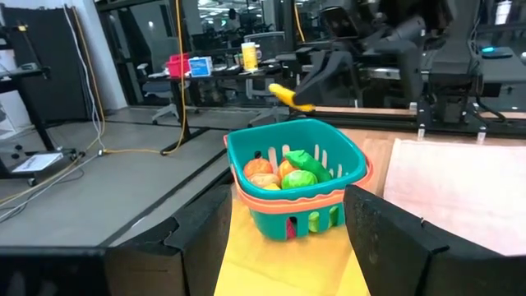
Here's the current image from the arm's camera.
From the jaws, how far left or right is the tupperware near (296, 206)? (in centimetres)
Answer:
right: 2.1 cm
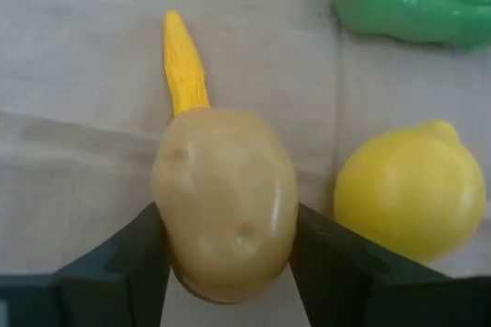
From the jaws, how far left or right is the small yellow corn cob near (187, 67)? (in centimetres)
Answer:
left: 1.7 cm
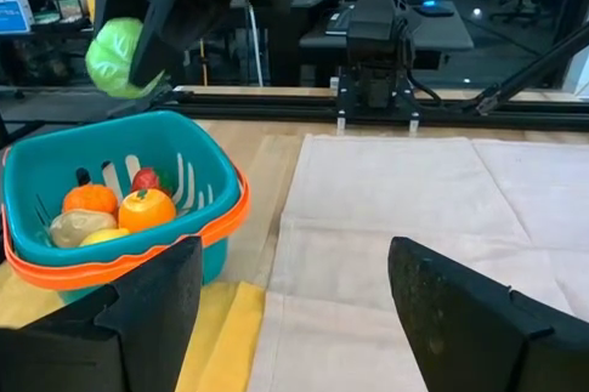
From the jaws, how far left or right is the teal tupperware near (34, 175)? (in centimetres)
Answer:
left: 22.6 cm
